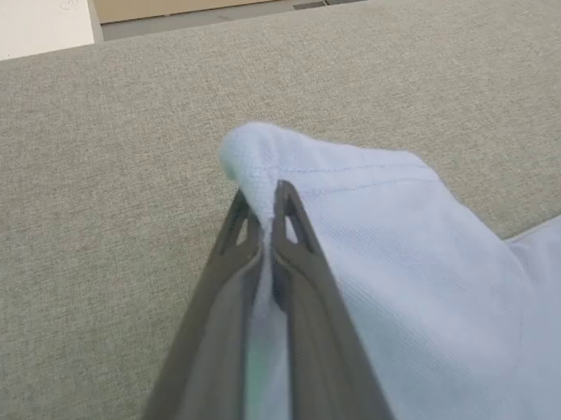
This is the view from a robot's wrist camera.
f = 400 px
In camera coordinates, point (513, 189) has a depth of 8 inches.
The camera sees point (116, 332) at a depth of 6 inches.
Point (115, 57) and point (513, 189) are 9 inches apart.
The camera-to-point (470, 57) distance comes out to 10 inches.
